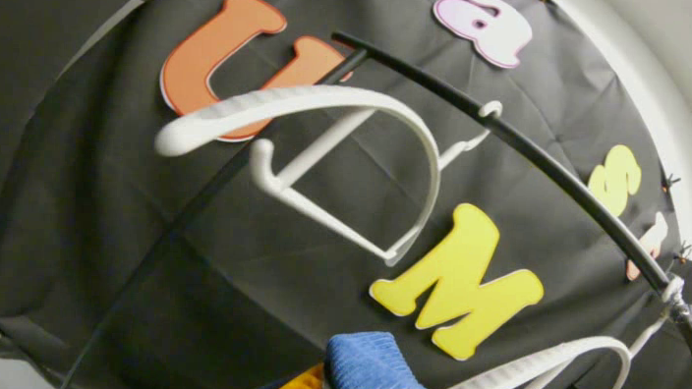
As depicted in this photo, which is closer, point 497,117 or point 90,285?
point 497,117

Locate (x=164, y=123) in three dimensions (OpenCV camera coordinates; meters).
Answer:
(-0.314, -0.150, 0.473)

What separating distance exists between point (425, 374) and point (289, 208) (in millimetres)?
499

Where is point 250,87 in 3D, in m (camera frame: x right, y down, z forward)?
(-0.162, -0.211, 0.495)

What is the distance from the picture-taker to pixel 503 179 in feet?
1.76

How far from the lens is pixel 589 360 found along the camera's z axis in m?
0.61

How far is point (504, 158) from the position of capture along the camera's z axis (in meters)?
0.54

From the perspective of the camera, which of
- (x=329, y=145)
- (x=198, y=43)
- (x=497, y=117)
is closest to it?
(x=329, y=145)

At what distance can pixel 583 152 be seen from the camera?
56.7 centimetres

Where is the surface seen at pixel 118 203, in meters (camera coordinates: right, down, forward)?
(-0.432, 0.007, 0.484)

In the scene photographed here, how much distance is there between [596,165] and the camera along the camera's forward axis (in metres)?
0.57

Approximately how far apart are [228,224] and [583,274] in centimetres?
81.4

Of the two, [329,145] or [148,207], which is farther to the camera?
[148,207]

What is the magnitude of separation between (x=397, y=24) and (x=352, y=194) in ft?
1.25

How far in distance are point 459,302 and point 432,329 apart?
85 mm

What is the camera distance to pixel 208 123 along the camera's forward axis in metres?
0.07

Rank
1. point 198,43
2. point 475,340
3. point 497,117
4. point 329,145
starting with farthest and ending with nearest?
point 475,340 → point 198,43 → point 497,117 → point 329,145

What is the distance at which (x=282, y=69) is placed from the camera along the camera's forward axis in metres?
0.50

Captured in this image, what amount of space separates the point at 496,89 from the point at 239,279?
0.63m

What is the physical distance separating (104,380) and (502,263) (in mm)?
1090

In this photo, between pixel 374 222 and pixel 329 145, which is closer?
pixel 329 145

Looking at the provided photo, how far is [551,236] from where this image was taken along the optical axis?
0.57m

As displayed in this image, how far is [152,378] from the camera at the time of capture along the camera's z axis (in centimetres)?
53.2
